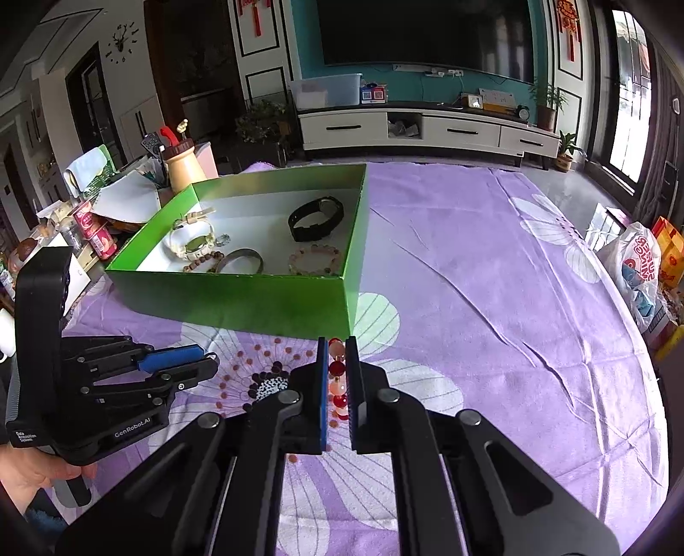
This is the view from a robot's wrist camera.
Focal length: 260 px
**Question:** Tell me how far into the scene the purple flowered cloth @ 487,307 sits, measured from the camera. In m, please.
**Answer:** 0.220 meters

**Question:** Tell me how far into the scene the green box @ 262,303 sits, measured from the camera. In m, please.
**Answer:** 0.192 meters

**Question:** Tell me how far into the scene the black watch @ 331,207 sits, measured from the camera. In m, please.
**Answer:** 0.341 meters

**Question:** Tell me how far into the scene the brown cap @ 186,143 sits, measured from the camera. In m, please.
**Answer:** 0.351 meters

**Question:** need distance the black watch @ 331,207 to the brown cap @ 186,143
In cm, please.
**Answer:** 28.4 centimeters

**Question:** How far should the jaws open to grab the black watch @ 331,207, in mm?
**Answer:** 74 millimeters

